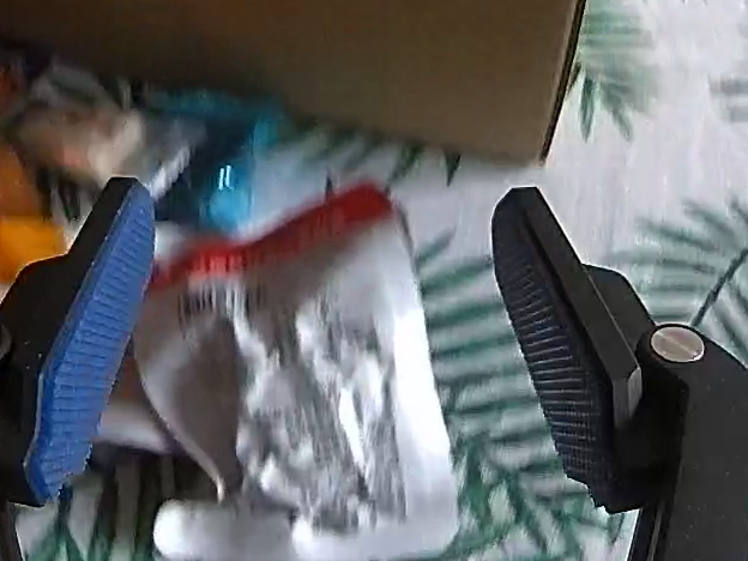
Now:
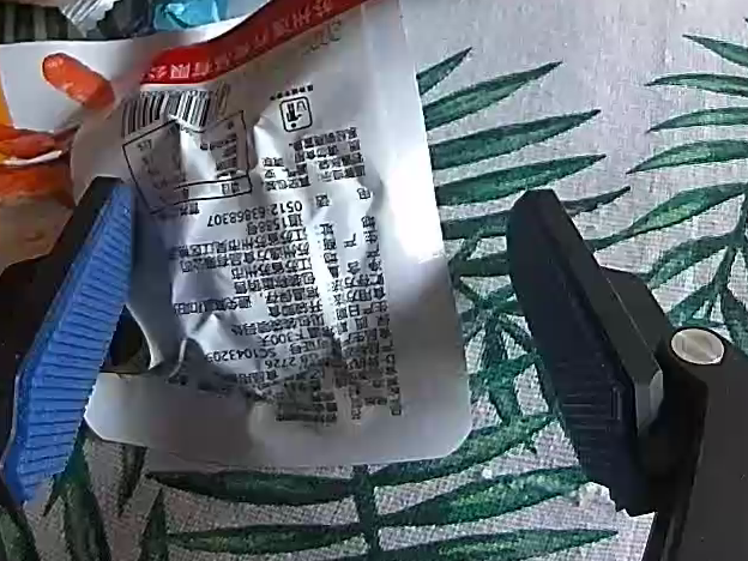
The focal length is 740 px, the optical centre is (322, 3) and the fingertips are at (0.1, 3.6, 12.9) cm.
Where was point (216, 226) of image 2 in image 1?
[270, 394]
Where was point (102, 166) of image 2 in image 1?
[171, 342]
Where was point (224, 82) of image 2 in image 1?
[262, 278]
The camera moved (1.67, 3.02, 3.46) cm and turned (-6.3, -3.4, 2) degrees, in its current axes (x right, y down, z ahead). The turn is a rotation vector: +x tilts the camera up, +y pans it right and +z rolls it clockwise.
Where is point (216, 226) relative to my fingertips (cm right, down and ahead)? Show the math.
In image 1: (270, 394)
Lens distortion: large, but it mostly cancels out here
With the camera's turn undone = (270, 394) rotated by (6.3, 3.4, -2) degrees = (327, 295)
Disparity in x = 327 − 216 = 111 px
Pixels from centre = 327 − 322 = 5 px
Depth = (focal length × move right − pixels from centre × move ahead) ÷ disparity = (740 × 1.67 − 5 × 3.46) ÷ 111 = (1235.8 − 17.3) ÷ 111 = 1218.5 ÷ 111 = 11.0 cm
Right of the camera = (x − centre x) × depth ÷ focal length = (216 − 322) × 11.0 ÷ 740 = -1.6 cm
Down from the camera = (y − centre y) × depth ÷ focal length = (226 − 3) × 11.0 ÷ 740 = 3.3 cm
From the fingertips = (right, down, depth) − fingertips = (-1.6, 3.3, 11.0) − (0.1, 3.6, 12.9) = (-1.7, -0.3, -1.9) cm
Between the fingers? yes
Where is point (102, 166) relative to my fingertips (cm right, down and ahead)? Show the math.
In image 1: (171, 342)
Lens distortion: large, but it mostly cancels out here
With the camera's turn undone = (171, 342) rotated by (6.3, 3.4, -2) degrees = (232, 249)
Disparity in x = 232 − 102 = 130 px
Pixels from centre = 232 − 322 = -90 px
Depth = (focal length × move right − pixels from centre × move ahead) ÷ disparity = (740 × 1.67 − (-90) × 3.46) ÷ 130 = (1235.8 − (-311.4)) ÷ 130 = 1547.2 ÷ 130 = 11.9 cm
Right of the camera ≈ -3.7 cm
Down from the camera ≈ 2.7 cm
From the fingertips = (right, down, depth) − fingertips = (-3.7, 2.7, 11.9) − (0.1, 3.6, 12.9) = (-3.8, -0.9, -1.0) cm
Between the fingers? maybe
